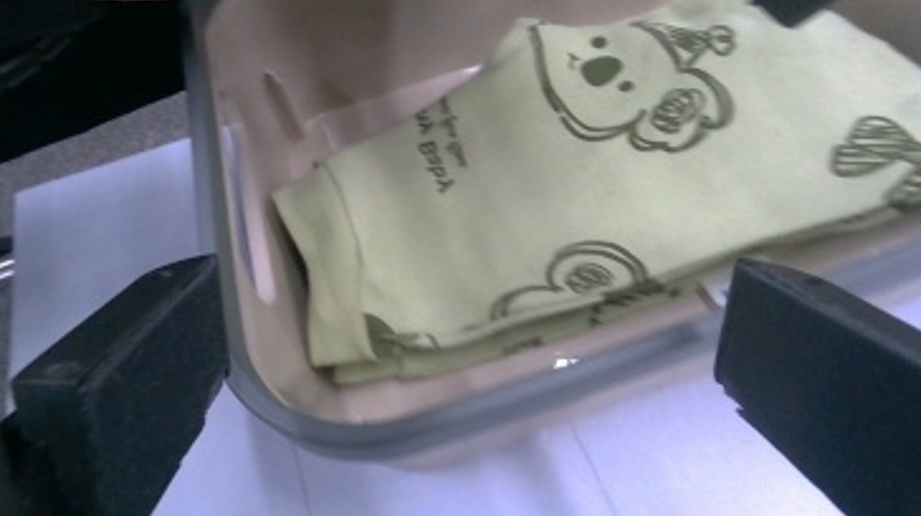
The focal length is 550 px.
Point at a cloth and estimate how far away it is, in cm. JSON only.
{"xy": [671, 140], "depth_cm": 19.5}
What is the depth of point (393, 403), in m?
0.194
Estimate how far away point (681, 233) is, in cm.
17.8
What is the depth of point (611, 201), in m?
0.190
